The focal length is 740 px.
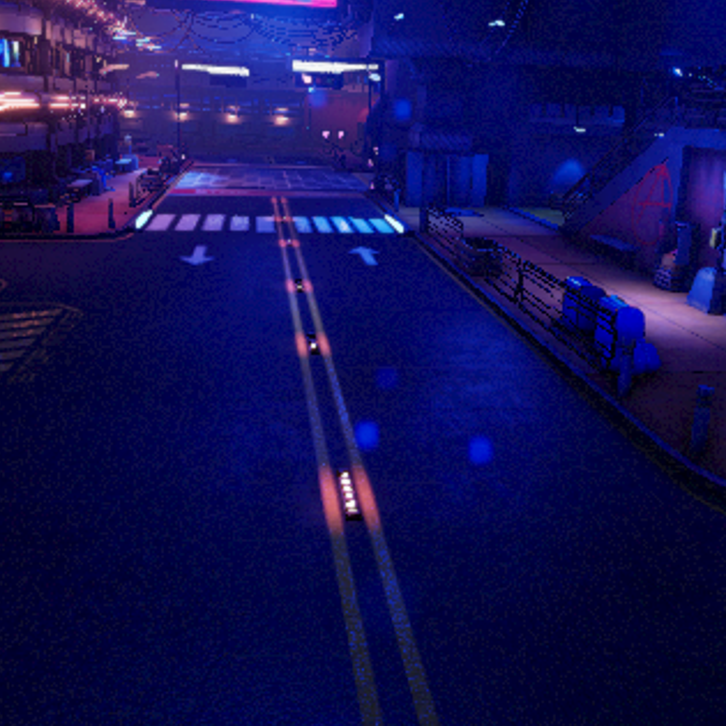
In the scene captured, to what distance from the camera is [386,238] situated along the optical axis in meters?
28.2

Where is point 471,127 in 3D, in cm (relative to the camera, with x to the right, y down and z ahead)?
(552, -1211, 3588)

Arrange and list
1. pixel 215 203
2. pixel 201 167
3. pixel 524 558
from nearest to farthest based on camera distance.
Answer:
1. pixel 524 558
2. pixel 215 203
3. pixel 201 167

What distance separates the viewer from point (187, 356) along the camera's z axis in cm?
1511

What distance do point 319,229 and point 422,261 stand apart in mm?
6681

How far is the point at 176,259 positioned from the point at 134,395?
1108 centimetres

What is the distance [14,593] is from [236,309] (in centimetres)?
1071

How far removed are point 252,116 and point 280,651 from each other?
2841 inches

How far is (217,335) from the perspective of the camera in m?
16.4

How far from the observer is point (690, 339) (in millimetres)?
16685

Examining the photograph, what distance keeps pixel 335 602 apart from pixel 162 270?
15.6 metres

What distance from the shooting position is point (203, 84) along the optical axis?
2812 inches

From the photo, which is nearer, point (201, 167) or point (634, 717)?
point (634, 717)

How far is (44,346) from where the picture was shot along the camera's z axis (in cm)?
1532

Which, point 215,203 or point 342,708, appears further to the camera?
point 215,203

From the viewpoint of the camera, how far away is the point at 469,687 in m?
7.23

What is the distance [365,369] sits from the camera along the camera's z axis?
14.7 meters

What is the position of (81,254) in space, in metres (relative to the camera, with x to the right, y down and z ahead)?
(-8.90, -3.62, 23.46)

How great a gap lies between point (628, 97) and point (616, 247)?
59.5ft

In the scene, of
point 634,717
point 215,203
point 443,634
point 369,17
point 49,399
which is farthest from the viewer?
point 215,203

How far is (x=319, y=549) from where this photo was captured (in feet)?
30.0

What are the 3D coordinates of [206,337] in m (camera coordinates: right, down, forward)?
(-3.38, -0.69, 16.22)

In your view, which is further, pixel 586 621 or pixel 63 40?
pixel 63 40
